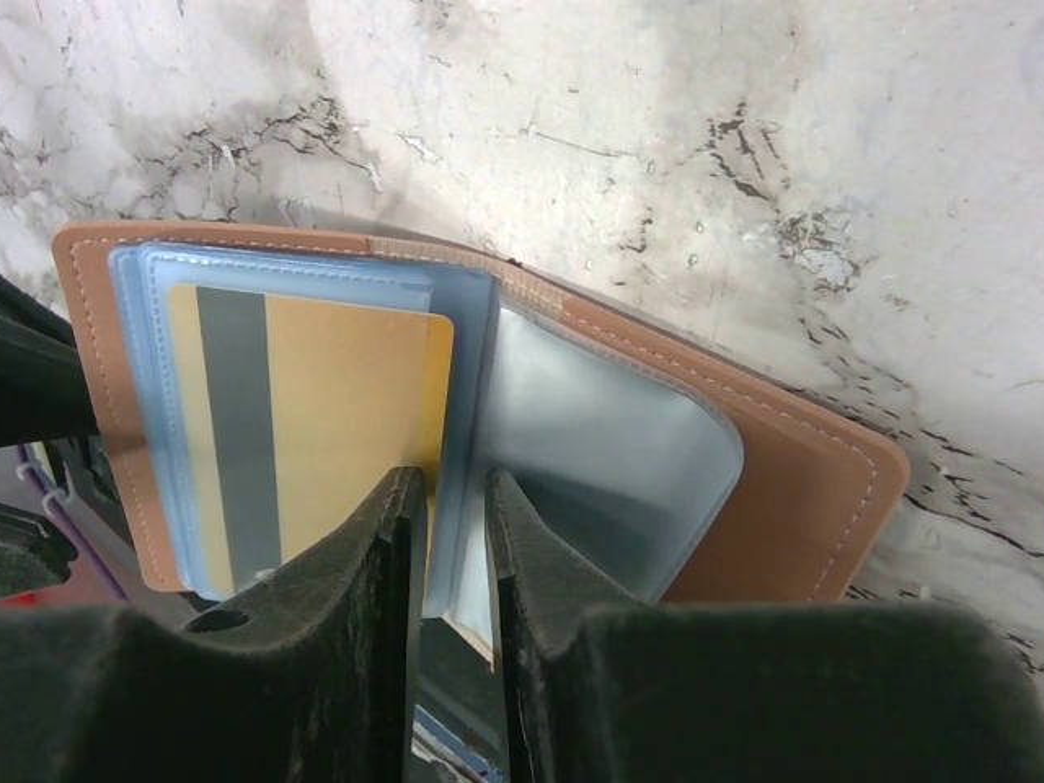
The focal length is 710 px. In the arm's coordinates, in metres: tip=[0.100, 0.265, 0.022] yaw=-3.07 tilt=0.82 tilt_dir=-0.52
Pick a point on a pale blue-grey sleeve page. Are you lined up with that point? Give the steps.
Pale blue-grey sleeve page: at (599, 441)
Going straight down, the gripper lands at: (461, 481)
Gap right in the image ≈ 0.030 m
Gap up in the image ≈ 0.019 m
Image right, in the arm's axes = (cos(yaw), sin(yaw)) = (cos(-3.07), sin(-3.07)) = (-0.997, -0.072)
Image up, in the arm's axes = (-sin(yaw), cos(yaw)) = (0.072, -0.997)
Move = gap right · image right + gap up · image up = 0.030 · (-0.997, -0.072) + 0.019 · (0.072, -0.997) = (-0.029, -0.021) m
Goal = tip + move = (0.100, 0.265) + (-0.029, -0.021) = (0.071, 0.244) m
Distance to move = √((-0.029)² + (-0.021)²) = 0.036 m
Lined up (within 0.02 m)? 0.036 ≥ 0.02, so no
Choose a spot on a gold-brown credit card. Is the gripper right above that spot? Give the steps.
Gold-brown credit card: at (323, 418)
Going straight down, the gripper lands at: (461, 481)
Gap right in the image ≈ -0.021 m
Gap up in the image ≈ 0.016 m
Image right, in the arm's axes = (cos(yaw), sin(yaw)) = (cos(-3.07), sin(-3.07)) = (-0.997, -0.072)
Image up, in the arm's axes = (-sin(yaw), cos(yaw)) = (0.072, -0.997)
Move = gap right · image right + gap up · image up = -0.021 · (-0.997, -0.072) + 0.016 · (0.072, -0.997) = (0.022, -0.014) m
Goal = tip + move = (0.100, 0.265) + (0.022, -0.014) = (0.122, 0.251) m
Distance to move = √(0.022² + (-0.014)²) = 0.026 m
Lined up (within 0.02 m)? 0.026 ≥ 0.02, so no
